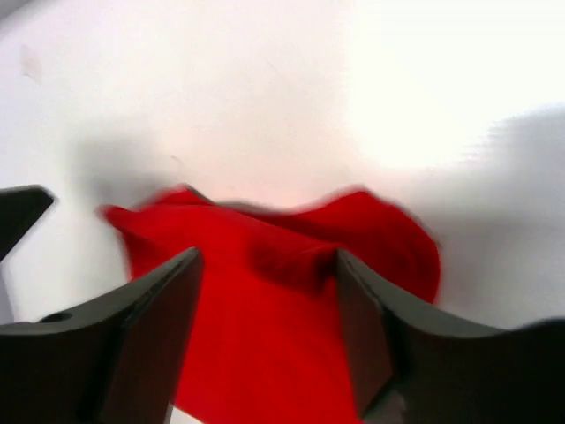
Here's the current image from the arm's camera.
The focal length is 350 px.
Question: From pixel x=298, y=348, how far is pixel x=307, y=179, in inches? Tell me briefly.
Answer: The real-world distance between pixel x=298, y=348 and pixel x=307, y=179 is approximately 4.5 inches.

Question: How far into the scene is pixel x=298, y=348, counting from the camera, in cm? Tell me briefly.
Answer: Pixel x=298, y=348 is at a depth of 23.3 centimetres.

